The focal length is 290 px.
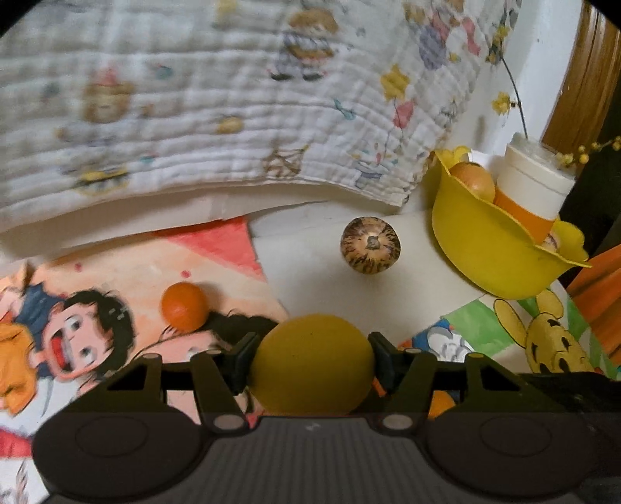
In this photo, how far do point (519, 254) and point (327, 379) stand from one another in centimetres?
20.8

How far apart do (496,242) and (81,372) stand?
338 millimetres

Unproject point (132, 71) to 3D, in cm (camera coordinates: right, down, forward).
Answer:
(-9.4, -10.2, 10.0)

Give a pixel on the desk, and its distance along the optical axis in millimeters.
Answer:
(330, 294), 234 millimeters

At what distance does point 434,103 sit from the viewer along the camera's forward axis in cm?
20.7

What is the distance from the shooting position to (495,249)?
0.736ft

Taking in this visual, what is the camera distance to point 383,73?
170mm

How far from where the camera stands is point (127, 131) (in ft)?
0.400

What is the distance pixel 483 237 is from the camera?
0.751ft

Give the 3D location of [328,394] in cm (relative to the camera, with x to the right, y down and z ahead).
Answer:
(0.6, 5.1, 11.0)

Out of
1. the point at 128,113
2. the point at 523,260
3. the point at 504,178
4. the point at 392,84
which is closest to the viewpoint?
the point at 128,113

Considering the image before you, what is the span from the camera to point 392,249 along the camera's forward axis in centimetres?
23.4

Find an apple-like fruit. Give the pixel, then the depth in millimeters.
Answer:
(474, 180), 241 millimeters

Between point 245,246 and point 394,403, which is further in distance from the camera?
point 245,246

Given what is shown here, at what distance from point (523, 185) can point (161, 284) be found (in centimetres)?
32.8

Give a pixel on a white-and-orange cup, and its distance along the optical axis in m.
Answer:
(532, 186), 0.204 m

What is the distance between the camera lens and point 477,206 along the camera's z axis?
0.218 metres

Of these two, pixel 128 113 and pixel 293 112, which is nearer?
pixel 128 113

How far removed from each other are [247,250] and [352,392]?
0.519 feet

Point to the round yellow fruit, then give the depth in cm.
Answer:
(311,381), 11.0 cm

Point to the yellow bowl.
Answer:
(485, 247)

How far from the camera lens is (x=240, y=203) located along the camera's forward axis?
0.216 m
